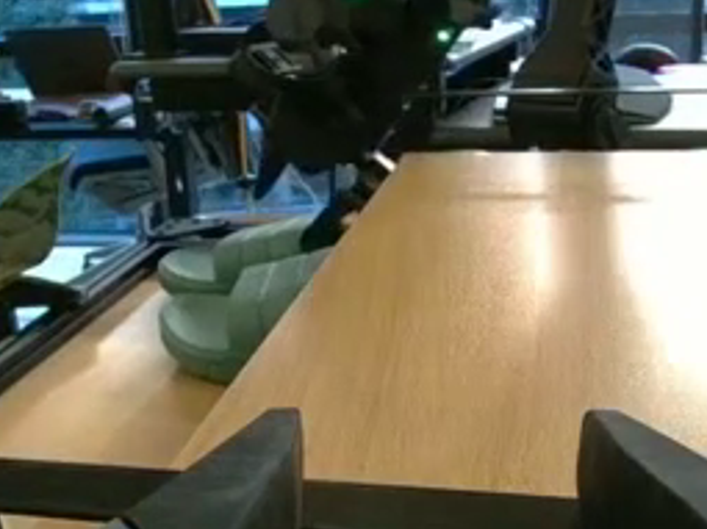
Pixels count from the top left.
far object point [70, 391] vs point [586, 134]: point [586, 134]
3D dist point [26, 239] to point [70, 391]: 35.7 centimeters
point [223, 350] distance from viewpoint: 55.8 centimeters
extra camera distance point [422, 70] compared to point [26, 239]: 36.5 centimeters
farther from viewpoint point [26, 70] vs point [12, 358]: point [26, 70]
